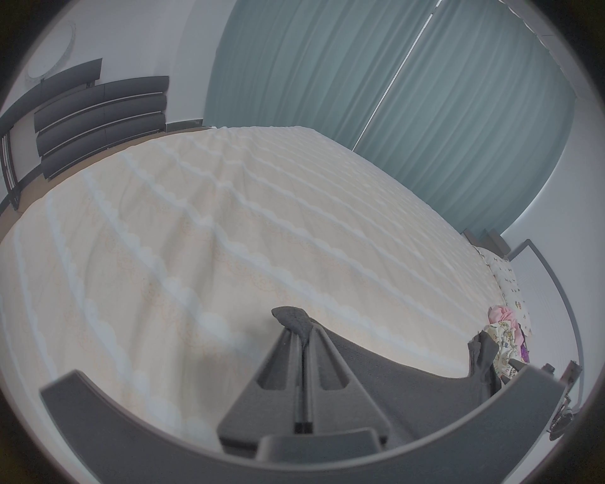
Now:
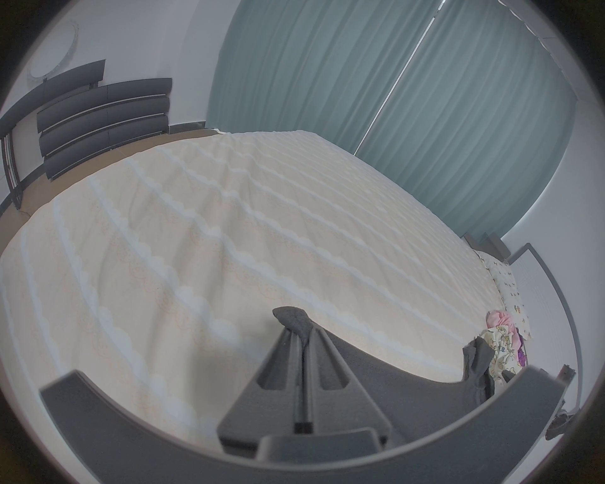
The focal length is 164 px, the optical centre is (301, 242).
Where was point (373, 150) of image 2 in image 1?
[372, 146]
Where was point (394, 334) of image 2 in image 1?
[397, 329]
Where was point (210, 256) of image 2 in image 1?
[201, 246]
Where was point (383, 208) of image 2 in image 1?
[382, 202]
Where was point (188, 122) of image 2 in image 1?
[185, 120]
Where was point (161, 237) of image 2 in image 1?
[151, 227]
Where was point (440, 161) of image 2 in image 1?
[439, 157]
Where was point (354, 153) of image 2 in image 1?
[352, 149]
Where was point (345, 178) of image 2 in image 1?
[344, 171]
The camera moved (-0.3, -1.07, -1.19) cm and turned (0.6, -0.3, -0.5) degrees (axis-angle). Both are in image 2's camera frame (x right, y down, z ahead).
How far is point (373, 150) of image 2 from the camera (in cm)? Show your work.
In image 1: (372, 146)
Lens distortion: too large to triangulate
Depth by eye ~ 112.4 cm
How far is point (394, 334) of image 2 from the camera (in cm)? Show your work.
In image 1: (397, 329)
Lens distortion: too large to triangulate
Depth by eye ~ 18.9 cm
